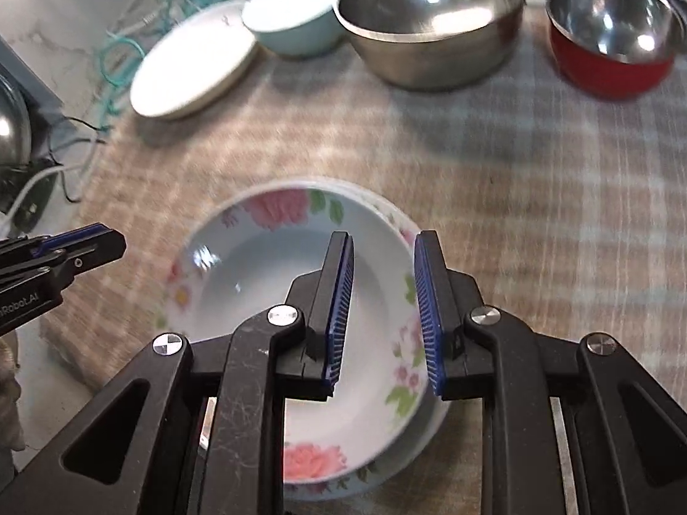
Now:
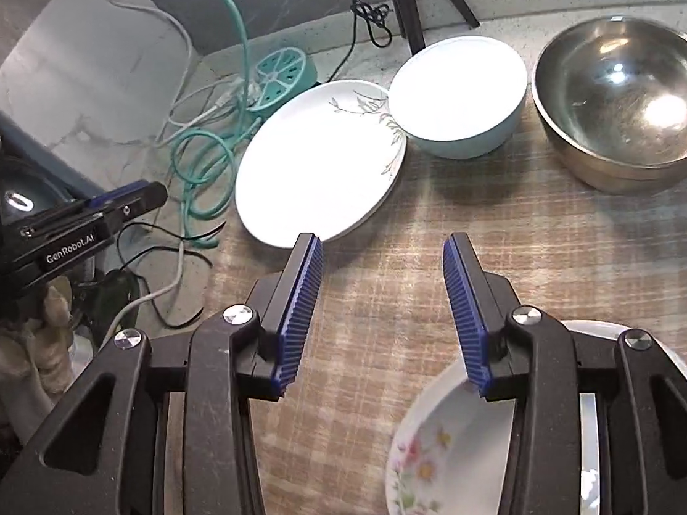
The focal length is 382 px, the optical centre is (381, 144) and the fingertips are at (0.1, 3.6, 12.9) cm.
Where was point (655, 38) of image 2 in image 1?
out of view
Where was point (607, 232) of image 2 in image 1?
[395, 122]
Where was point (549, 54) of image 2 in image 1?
out of view
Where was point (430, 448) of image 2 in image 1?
[189, 273]
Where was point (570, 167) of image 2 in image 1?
[370, 64]
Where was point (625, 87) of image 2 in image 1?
[437, 3]
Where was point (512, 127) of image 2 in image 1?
[334, 33]
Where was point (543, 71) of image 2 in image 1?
out of view
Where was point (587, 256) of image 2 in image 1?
[370, 139]
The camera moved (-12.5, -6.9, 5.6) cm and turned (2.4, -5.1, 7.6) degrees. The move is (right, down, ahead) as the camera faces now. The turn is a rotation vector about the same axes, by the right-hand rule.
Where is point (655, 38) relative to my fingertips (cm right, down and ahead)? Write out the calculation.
Same point in image 1: out of view, so can't triangulate
Estimated depth ≈ 23.2 cm
Right of the camera ≈ 21.3 cm
Down from the camera ≈ -8.3 cm
From the fingertips = (right, down, depth) − fingertips = (21.3, -8.3, 23.2) − (0.1, 3.6, 12.9) = (21.2, -11.9, 10.3) cm
Between the fingers? no
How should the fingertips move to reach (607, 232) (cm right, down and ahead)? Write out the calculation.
Same point in image 1: (395, 122)
Lens distortion: too large to triangulate
Estimated depth ≈ 23.0 cm
Right of the camera ≈ 15.9 cm
Down from the camera ≈ 6.2 cm
From the fingertips = (right, down, depth) − fingertips = (15.9, 6.2, 23.0) − (0.1, 3.6, 12.9) = (15.8, 2.6, 10.1) cm
Between the fingers? no
